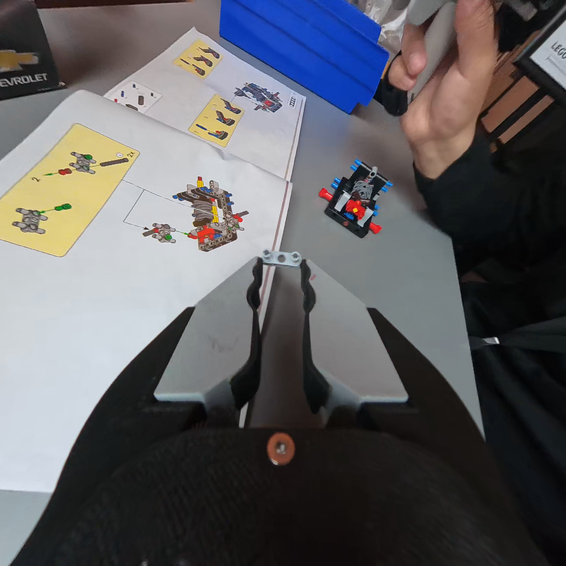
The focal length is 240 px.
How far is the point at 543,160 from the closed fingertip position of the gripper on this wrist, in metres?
0.470

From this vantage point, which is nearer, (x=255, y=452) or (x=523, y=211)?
(x=255, y=452)

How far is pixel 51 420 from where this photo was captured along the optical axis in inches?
4.37

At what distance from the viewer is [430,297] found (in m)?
0.276

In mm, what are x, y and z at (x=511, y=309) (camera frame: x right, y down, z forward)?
(287, 34, 298)

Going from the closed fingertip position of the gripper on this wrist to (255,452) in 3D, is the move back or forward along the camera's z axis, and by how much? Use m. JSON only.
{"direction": "back", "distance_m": 0.103}

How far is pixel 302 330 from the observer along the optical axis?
18.9cm

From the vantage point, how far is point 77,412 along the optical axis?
11.6 cm

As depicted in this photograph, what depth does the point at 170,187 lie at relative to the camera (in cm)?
19.8

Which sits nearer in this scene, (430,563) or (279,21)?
(430,563)

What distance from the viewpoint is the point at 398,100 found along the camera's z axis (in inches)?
9.70

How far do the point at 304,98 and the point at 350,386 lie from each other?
48.3 centimetres

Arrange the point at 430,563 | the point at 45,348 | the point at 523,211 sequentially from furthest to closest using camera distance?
1. the point at 523,211
2. the point at 45,348
3. the point at 430,563

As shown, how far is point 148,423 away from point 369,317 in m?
0.075

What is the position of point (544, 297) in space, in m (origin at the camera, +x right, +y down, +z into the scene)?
(0.302, 0.017, 0.274)

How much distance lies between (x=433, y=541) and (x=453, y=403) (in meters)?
0.032

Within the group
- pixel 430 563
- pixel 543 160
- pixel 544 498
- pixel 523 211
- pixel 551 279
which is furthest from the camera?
pixel 543 160

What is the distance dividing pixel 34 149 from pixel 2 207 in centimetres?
5.3

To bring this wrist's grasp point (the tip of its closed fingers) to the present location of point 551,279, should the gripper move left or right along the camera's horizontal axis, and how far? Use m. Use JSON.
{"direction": "right", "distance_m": 0.313}

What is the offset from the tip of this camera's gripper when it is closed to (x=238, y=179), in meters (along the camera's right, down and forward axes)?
(-0.042, -0.085, 0.077)

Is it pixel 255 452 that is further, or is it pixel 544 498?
pixel 544 498

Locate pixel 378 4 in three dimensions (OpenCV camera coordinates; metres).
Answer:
(0.215, -0.628, 0.536)

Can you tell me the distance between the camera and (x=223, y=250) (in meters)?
0.188

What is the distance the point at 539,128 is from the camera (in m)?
0.961

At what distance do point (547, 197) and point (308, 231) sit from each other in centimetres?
33.8

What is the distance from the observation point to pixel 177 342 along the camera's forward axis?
0.260ft

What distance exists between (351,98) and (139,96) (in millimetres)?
365
